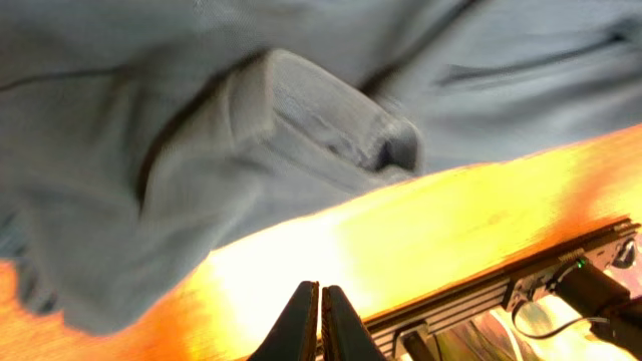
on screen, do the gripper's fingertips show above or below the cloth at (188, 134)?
below
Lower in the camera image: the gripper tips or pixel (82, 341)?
pixel (82, 341)
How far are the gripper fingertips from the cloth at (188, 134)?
103 millimetres
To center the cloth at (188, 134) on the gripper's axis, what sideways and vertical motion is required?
left: 63 millimetres; up: 24 millimetres
